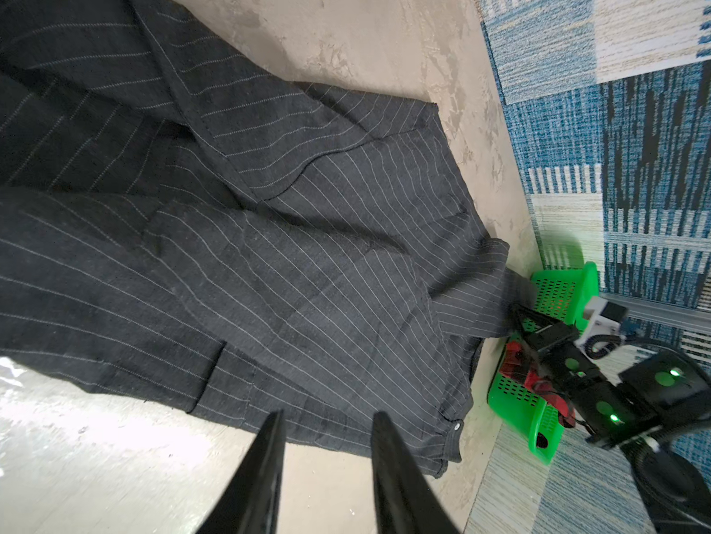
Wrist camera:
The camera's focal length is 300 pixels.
Q1. I'd like the distance from the camera to the spot at (16, 403). Roughly is fine. Use a full sentence.
A1. Looking through the camera, the spot at (16, 403) is about 14 cm away.

Q2. What's the range from the camera to the spot at (289, 216)? Roughly is fine. Use a full sentence.
A2. The distance between the lens and the spot at (289, 216) is 22 cm.

Q3. Along the viewing direction, how far away is the spot at (29, 21)? Roughly is fine. Use a full sentence.
A3. Relative to the camera, the spot at (29, 21) sits at a depth of 11 cm.

